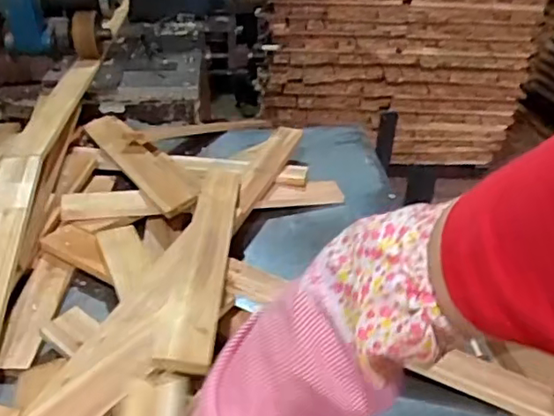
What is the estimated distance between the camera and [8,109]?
53.48 inches

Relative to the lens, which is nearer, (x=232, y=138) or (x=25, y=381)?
(x=25, y=381)

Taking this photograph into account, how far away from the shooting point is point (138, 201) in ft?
3.25

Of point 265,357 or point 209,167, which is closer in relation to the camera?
point 265,357

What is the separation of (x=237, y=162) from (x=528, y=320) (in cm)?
89.4

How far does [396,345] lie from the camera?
1.114 ft

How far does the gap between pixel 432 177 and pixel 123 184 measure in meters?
1.43

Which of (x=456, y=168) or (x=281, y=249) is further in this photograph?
(x=456, y=168)

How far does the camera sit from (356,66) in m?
1.99

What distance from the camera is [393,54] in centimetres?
194.1

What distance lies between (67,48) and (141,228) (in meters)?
0.64

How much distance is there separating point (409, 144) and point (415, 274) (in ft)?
6.13

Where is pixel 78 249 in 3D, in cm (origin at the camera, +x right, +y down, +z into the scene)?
(-30.2, 6.4, 89.9)

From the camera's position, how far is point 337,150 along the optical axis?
1221mm

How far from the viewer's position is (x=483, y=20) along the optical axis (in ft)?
6.09

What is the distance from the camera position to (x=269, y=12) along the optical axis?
189.9 centimetres

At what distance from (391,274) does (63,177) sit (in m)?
0.85

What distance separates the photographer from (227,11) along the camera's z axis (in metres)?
1.77

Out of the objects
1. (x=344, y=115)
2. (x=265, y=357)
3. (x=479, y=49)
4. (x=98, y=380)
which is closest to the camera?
(x=265, y=357)

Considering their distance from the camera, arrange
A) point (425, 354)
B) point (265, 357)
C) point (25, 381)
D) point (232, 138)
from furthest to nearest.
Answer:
1. point (232, 138)
2. point (25, 381)
3. point (265, 357)
4. point (425, 354)

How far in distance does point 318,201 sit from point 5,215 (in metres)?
0.51

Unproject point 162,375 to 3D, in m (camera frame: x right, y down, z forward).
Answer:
(-0.119, 0.174, 0.612)

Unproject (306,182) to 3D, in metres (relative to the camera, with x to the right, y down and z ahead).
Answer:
(0.054, -0.045, 1.069)
